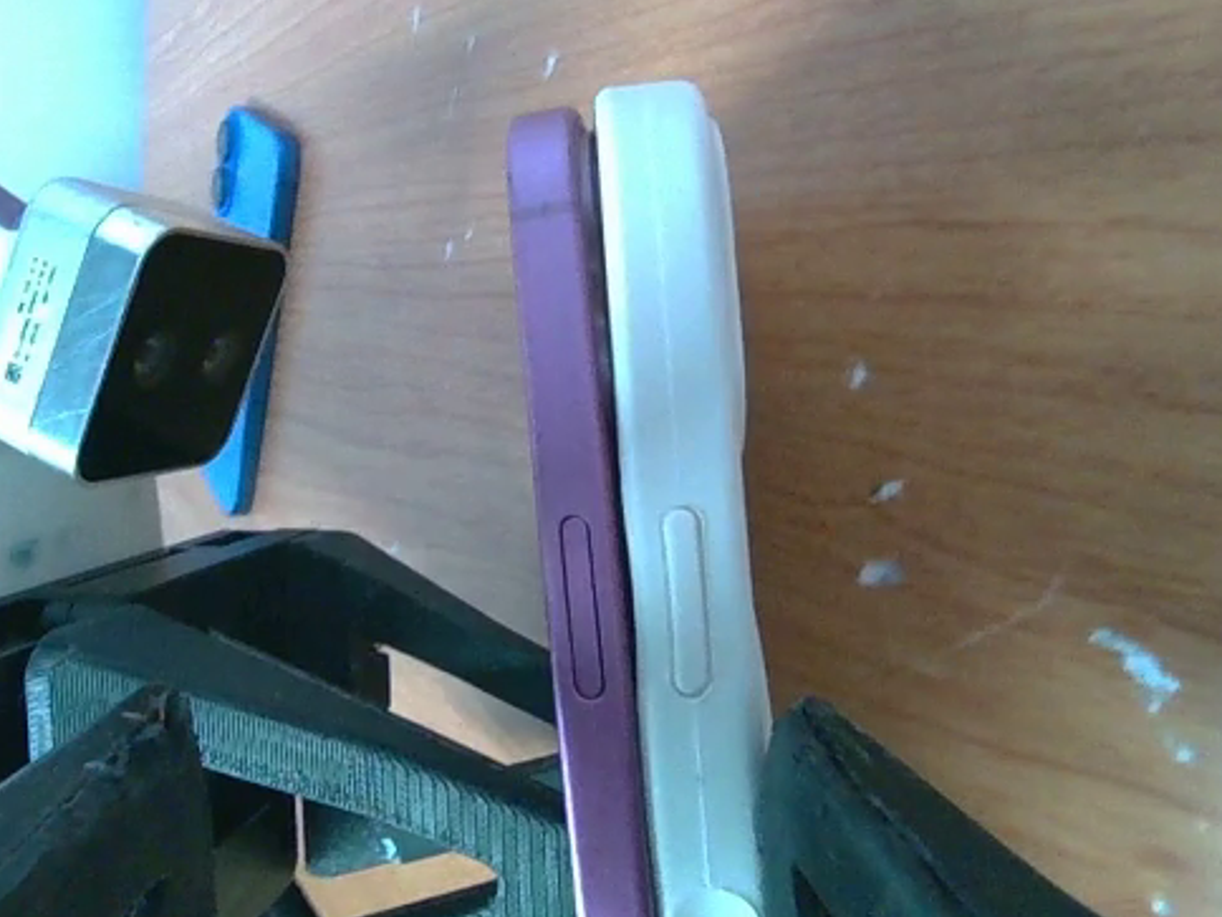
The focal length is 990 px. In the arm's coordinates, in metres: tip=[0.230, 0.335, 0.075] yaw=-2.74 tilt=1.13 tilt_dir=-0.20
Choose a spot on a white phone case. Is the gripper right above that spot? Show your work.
White phone case: at (660, 152)
Where the gripper would land: (934, 655)
Offset right in the picture ≈ 0.007 m (as if seen from straight overhead; perspective puts the point's pixel left of the landing spot)
Offset up in the picture ≈ 0.057 m
Picture right, in the arm's axes = (cos(yaw), sin(yaw)) = (cos(-2.74), sin(-2.74)) = (-0.920, -0.391)
Picture up, in the arm's axes = (-sin(yaw), cos(yaw)) = (0.391, -0.920)
Move = offset right · picture right + offset up · picture up = 0.007 · (-0.920, -0.391) + 0.057 · (0.391, -0.920) = (0.016, -0.055) m
Target = tip + move = (0.230, 0.335) + (0.016, -0.055) = (0.246, 0.280) m
Length of the move = √(0.016² + (-0.055)²) = 0.057 m
Lined up (within 0.02 m)? 0.057 ≥ 0.02, so no
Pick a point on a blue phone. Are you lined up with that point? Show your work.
Blue phone: at (256, 173)
Where the gripper would land: (934, 655)
Offset right in the picture ≈ -0.251 m
Offset up in the picture ≈ 0.124 m
Picture right, in the arm's axes = (cos(yaw), sin(yaw)) = (cos(-2.74), sin(-2.74)) = (-0.920, -0.391)
Picture up, in the arm's axes = (-sin(yaw), cos(yaw)) = (0.391, -0.920)
Move = offset right · picture right + offset up · picture up = -0.251 · (-0.920, -0.391) + 0.124 · (0.391, -0.920) = (0.279, -0.016) m
Target = tip + move = (0.230, 0.335) + (0.279, -0.016) = (0.509, 0.319) m
Length of the move = √(0.279² + (-0.016)²) = 0.279 m
Lined up (within 0.02 m)? 0.279 ≥ 0.02, so no
